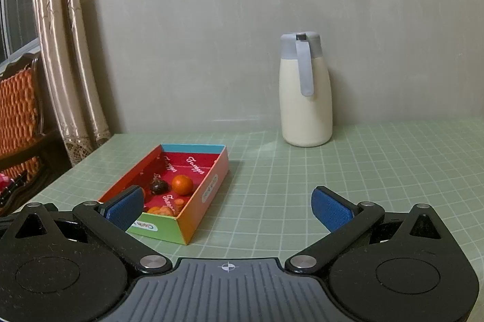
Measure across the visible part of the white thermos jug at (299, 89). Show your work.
Real span ≈ 11.7 cm
Edges: (279, 91), (330, 87)
Span in the image = √((330 − 279)² + (91 − 87)²) = 51 px
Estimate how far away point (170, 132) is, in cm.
85.4
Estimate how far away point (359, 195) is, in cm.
38.9
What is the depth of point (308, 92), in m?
0.491
